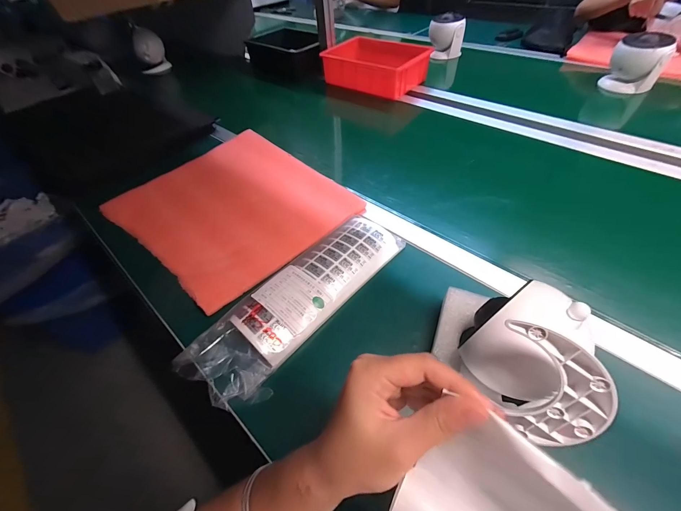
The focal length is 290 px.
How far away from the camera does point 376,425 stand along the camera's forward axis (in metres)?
0.17

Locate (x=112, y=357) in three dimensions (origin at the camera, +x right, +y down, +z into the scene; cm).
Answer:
(-95.6, 42.8, 121.2)

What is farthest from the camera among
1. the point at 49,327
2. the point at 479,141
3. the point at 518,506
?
the point at 49,327

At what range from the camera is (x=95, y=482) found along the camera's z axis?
1.25 meters

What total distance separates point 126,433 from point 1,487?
1.233 feet

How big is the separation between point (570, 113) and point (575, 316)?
1000 mm

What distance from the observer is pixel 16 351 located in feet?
3.10

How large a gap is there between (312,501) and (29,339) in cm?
125.5

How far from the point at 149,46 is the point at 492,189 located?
1.33 metres

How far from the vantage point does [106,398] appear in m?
1.25

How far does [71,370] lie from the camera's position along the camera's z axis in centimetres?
112.2

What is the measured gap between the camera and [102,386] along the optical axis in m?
1.24

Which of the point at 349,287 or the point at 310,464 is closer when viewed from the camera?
the point at 310,464

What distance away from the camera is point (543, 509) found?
0.494 feet

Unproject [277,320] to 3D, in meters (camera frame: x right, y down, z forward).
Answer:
(-0.083, 0.085, 0.377)

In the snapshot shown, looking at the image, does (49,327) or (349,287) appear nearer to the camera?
(349,287)

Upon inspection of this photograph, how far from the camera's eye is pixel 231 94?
1.17m

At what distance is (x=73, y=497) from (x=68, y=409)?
0.39 m

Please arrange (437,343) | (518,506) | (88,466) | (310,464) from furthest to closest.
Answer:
(88,466) > (437,343) > (310,464) > (518,506)

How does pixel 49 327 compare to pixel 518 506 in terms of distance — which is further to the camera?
pixel 49 327

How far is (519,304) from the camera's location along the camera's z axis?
26.1 cm

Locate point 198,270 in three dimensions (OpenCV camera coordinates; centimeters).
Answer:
(-22.3, 2.4, 45.5)

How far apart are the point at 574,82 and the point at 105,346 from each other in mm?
1966
